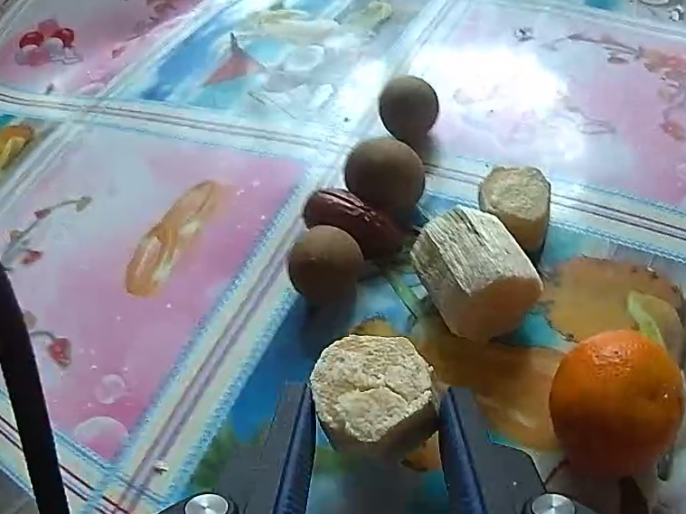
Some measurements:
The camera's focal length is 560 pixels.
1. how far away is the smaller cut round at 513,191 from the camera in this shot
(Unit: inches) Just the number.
6.5
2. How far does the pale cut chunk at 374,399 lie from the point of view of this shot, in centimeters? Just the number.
11.6
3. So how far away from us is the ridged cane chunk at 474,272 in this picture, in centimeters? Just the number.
13.6
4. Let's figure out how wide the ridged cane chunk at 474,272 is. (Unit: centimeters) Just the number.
2.7
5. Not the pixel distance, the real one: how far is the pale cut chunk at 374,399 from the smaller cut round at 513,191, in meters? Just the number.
0.082
